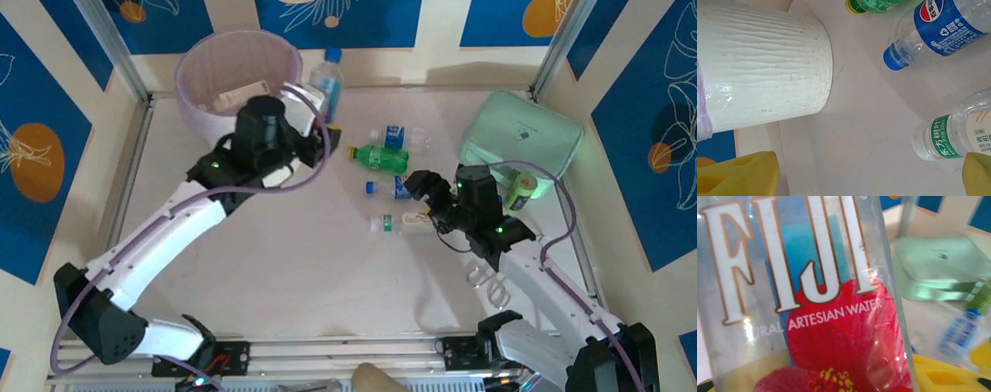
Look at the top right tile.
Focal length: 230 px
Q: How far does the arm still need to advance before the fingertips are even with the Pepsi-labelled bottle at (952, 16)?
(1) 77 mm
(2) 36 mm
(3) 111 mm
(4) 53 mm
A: 3
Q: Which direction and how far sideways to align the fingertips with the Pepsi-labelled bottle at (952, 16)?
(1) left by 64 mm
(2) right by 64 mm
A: 2
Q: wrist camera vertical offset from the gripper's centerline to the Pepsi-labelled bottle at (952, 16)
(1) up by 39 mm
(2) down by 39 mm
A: 1
